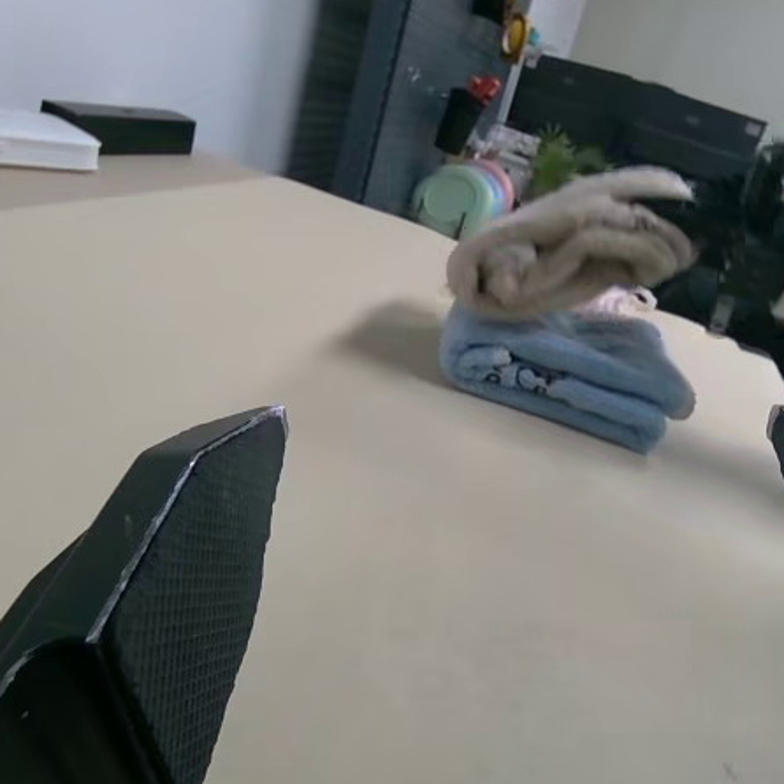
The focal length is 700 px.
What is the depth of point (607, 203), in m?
0.378
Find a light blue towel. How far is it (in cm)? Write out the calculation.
Position in the image: (602, 377)
Edges: (446, 318), (694, 404)
Size in the image = √((694 - 446)² + (404 - 318)²) = 262 px
Physical size ≈ 15.1 cm
Depth = focal length · physical size / size in the image = 700 · 15.1 / 262 = 40.3 cm
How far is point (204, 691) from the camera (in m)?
0.073
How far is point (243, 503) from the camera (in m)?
0.086
